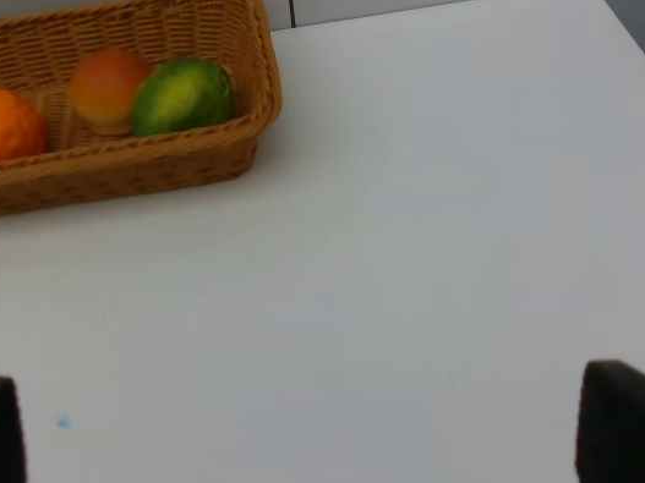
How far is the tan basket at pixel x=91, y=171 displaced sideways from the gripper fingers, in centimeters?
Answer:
Left by 12.3 cm
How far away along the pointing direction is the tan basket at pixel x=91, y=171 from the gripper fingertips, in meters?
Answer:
~0.359 m
